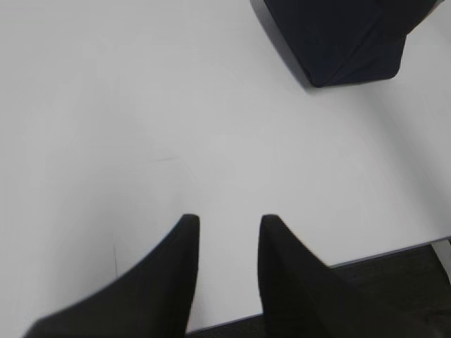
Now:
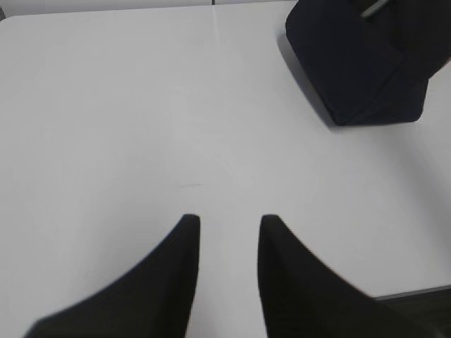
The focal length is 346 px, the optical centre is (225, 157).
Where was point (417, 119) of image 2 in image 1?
[394, 75]
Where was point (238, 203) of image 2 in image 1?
[217, 176]
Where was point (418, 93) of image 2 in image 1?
[396, 49]
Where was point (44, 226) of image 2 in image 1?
[14, 214]
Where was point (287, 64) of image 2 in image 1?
[259, 21]
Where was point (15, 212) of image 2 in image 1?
out of view
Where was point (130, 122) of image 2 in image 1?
[96, 95]
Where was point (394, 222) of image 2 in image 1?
[372, 183]
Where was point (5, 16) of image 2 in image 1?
out of view
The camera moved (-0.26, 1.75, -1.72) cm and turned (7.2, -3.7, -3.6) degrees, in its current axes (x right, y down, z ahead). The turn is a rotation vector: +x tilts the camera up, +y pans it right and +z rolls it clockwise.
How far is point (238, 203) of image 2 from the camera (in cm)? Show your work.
Same point in image 1: (217, 176)
Lens distortion: small
Corrected for the turn = (217, 176) rotated by (-7.2, 3.7, 3.6) degrees = (237, 220)
Disparity in y = 220 − 203 = 17 px
Pixels from centre = 220 − 157 = 63 px
Depth = (focal length × move down − pixels from centre × move ahead) ÷ disparity = (346 × 1.75 − 63 × (-1.72)) ÷ 17 = (605.5 − (-108.36)) ÷ 17 = 713.86 ÷ 17 = 42.0 cm
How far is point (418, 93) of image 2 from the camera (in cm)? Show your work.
Same point in image 1: (396, 49)
Lens distortion: small
Corrected for the turn = (396, 49) rotated by (-7.2, 3.7, 3.6) degrees = (424, 104)
Disparity in y = 104 − 93 = 11 px
Pixels from centre = 104 − 157 = -53 px
Depth = (focal length × move down − pixels from centre × move ahead) ÷ disparity = (346 × 1.75 − (-53) × (-1.72)) ÷ 11 = (605.5 − 91.16) ÷ 11 = 514.34 ÷ 11 = 46.8 cm
